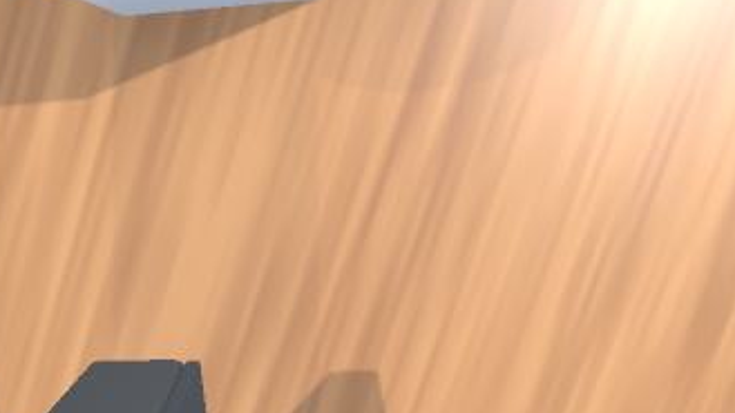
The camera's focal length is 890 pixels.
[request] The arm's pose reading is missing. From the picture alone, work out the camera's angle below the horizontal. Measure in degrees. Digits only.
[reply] 84
